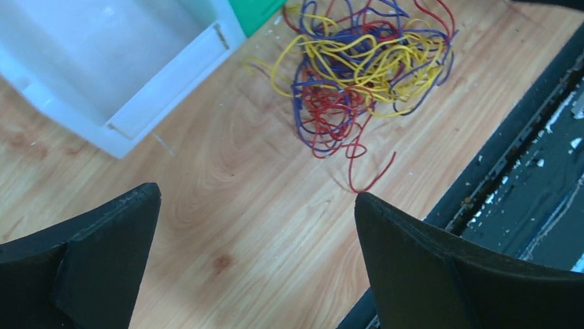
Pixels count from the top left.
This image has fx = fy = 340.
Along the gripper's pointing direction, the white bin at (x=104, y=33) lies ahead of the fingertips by 141 millimeters.
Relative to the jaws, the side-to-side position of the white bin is 114 millimeters to the left.
